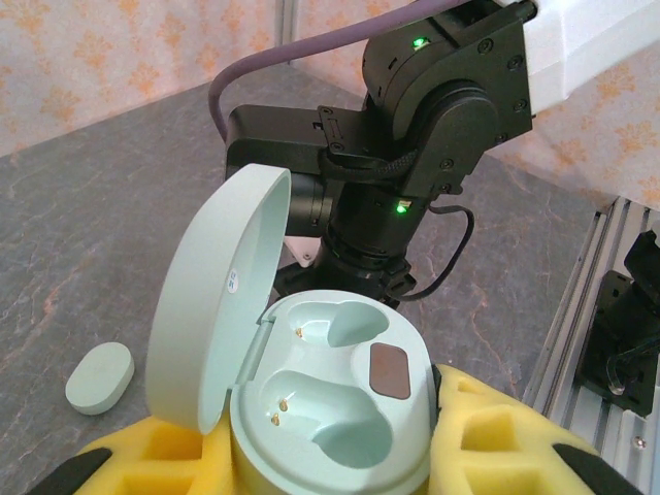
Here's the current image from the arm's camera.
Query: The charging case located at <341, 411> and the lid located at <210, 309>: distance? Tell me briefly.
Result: 4.0 cm or so.
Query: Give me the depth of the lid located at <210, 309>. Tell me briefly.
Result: 5.3 cm from the camera.
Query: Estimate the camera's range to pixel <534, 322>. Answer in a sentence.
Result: It's 46.8 cm away.
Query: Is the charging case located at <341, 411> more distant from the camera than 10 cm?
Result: nope
